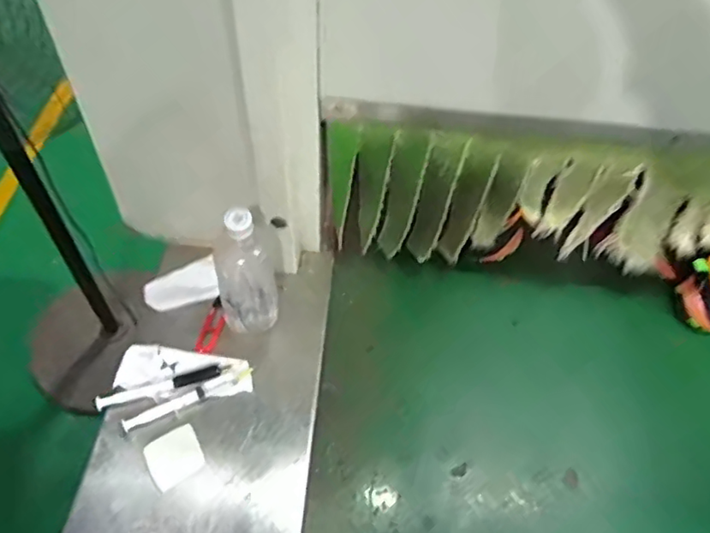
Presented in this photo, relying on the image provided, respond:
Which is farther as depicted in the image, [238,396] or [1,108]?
[1,108]

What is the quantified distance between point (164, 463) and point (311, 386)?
0.613 ft

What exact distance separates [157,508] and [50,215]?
758mm

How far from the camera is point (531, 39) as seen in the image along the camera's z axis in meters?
0.54

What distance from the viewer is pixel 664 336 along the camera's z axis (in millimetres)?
791

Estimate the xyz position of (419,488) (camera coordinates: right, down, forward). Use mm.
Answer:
(74, 255, 669)

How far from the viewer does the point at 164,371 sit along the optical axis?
693 millimetres

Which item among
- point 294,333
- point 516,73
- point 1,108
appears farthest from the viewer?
point 1,108

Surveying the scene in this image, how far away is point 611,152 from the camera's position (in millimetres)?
667

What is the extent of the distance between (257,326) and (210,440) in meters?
0.15

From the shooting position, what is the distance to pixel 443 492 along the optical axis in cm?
67.0

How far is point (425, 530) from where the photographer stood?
2.113ft

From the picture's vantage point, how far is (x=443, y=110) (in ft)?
2.04

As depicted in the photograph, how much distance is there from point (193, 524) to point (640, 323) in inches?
24.51

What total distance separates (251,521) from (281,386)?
155 millimetres

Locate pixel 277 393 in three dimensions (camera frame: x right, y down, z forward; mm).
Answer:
(-93, 152, 704)

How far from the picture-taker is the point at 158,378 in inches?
26.96

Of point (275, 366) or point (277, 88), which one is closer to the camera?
point (277, 88)

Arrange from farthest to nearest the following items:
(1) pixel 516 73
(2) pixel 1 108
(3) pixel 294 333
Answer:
(2) pixel 1 108, (3) pixel 294 333, (1) pixel 516 73

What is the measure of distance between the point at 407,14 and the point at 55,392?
127.0 centimetres

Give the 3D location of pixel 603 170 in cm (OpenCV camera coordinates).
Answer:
(29.2, -11.3, 67.9)

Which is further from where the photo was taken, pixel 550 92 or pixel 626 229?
pixel 626 229

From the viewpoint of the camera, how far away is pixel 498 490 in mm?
673
